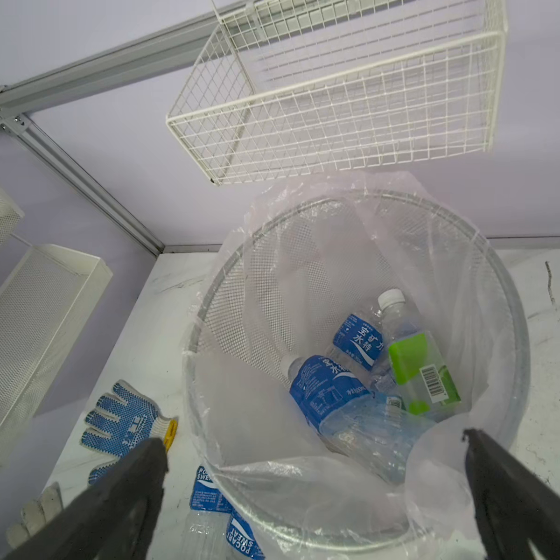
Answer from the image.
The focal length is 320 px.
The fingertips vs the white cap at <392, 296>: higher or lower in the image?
Lower

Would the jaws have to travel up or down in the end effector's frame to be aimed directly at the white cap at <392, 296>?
Down

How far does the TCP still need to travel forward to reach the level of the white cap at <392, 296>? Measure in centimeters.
Around 26.4 cm

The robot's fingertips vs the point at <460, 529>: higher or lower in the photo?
Higher

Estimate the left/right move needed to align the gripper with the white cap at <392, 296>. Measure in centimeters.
10.2 cm right

